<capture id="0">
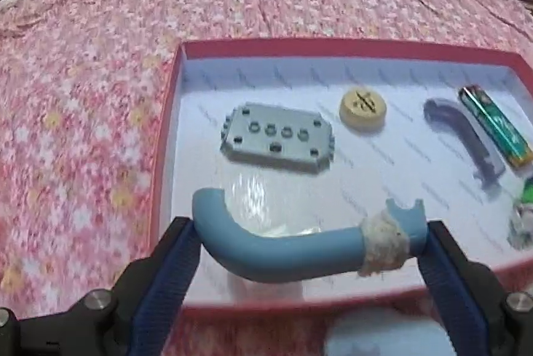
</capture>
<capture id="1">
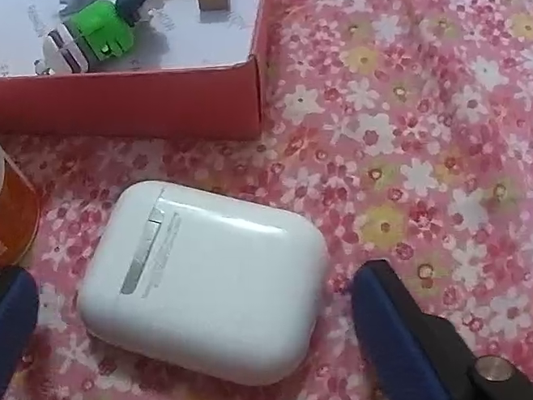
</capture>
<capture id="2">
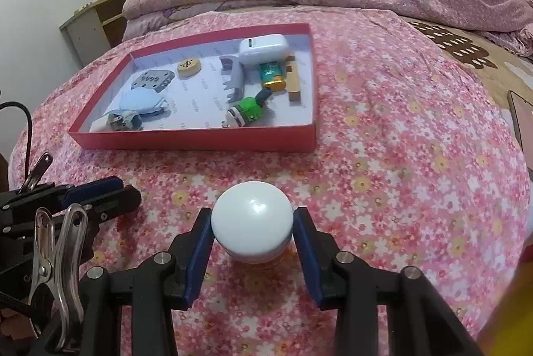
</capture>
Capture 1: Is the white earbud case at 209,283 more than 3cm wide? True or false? True.
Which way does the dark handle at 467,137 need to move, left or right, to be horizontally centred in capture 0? Left.
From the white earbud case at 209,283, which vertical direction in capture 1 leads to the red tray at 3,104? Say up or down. Up.
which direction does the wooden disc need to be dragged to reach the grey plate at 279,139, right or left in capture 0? Left.
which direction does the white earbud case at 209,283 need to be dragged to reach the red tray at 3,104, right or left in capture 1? Left.
